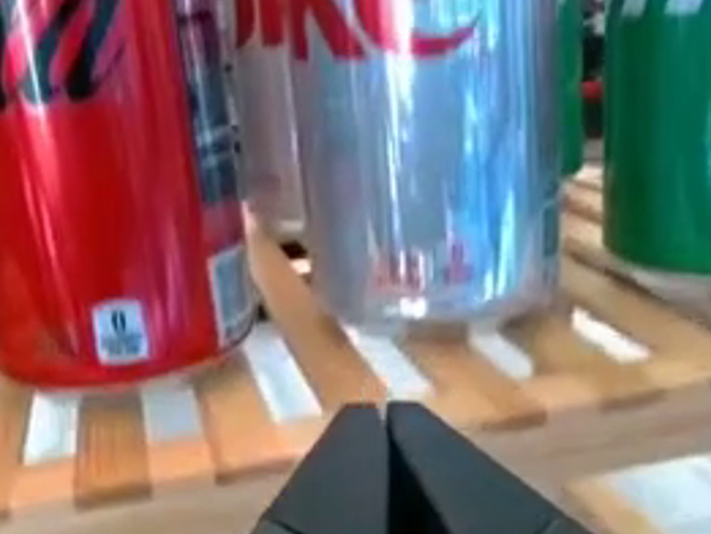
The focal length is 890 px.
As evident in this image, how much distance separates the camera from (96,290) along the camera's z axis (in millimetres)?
183

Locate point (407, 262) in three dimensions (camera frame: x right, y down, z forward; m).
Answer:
(0.012, -0.001, 0.212)

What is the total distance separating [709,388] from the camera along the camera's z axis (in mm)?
193

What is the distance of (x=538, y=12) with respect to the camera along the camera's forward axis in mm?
205

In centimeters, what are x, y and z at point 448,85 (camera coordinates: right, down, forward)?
(2.0, -4.0, 19.9)

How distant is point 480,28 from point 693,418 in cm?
9.6

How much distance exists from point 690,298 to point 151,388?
0.462ft

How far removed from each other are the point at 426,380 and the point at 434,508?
0.400 ft

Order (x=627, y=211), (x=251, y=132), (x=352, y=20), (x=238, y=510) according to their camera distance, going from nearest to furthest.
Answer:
(x=238, y=510), (x=352, y=20), (x=627, y=211), (x=251, y=132)

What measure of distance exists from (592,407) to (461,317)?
0.134 feet

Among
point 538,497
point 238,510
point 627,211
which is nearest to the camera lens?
point 538,497

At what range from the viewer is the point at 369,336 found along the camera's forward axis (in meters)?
0.23

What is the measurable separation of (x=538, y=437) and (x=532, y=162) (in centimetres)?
6.6

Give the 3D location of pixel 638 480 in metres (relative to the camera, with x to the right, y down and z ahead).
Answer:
(0.149, 0.113, 0.472)

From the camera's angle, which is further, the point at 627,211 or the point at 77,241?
the point at 627,211

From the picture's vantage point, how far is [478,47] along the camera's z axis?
0.20 meters

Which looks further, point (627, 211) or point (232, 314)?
point (627, 211)

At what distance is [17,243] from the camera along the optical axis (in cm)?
18.1

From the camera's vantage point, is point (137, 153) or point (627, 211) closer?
point (137, 153)

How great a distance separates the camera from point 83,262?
0.595 feet

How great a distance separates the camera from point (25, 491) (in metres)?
0.16

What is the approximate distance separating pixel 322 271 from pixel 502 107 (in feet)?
0.20

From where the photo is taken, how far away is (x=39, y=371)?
19.0 centimetres
